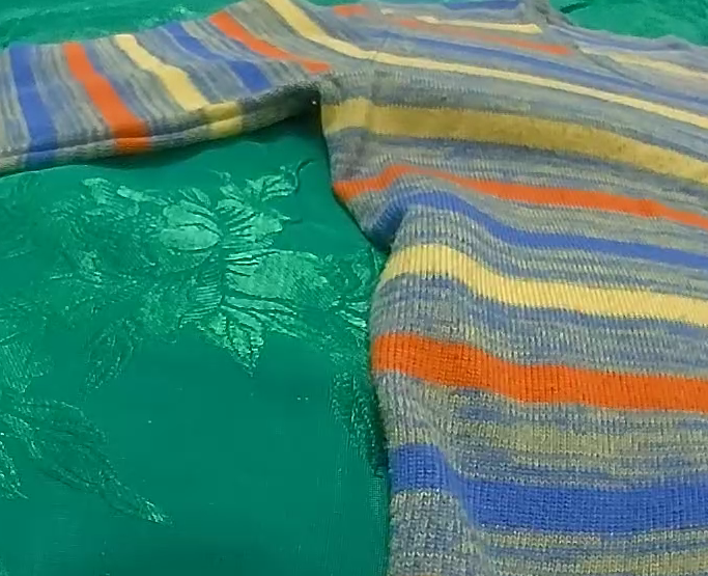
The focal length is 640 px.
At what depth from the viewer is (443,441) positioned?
0.370 ft

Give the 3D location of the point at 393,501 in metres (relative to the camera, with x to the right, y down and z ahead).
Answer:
(0.007, 0.036, 0.105)

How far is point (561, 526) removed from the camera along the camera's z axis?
0.103 m

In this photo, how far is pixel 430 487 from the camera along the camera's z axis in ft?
0.345

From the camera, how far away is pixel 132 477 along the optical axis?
10.7cm

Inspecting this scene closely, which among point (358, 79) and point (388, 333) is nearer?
point (388, 333)

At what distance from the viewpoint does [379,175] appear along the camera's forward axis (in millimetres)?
187

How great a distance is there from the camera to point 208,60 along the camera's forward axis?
24.8 cm

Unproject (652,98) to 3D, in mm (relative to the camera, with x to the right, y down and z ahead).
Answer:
(138, -94, 267)

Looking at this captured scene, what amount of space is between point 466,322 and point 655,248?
75 millimetres

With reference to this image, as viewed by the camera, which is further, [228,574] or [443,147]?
[443,147]

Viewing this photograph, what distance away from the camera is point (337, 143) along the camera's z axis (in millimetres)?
196

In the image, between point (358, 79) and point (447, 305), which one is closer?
point (447, 305)

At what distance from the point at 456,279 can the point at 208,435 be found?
0.212 ft

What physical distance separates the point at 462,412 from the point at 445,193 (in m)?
0.074

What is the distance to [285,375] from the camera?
5.06 inches

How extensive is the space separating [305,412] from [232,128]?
118mm

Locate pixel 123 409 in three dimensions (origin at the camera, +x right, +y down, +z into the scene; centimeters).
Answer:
(-4.5, 2.3, 11.9)

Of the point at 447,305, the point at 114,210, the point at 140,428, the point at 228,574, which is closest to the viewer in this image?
the point at 228,574

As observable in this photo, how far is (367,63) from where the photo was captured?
25.4cm

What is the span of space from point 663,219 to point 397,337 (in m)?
0.108

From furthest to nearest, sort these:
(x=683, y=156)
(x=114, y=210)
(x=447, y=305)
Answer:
(x=683, y=156)
(x=114, y=210)
(x=447, y=305)

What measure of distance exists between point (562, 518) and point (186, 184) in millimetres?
138
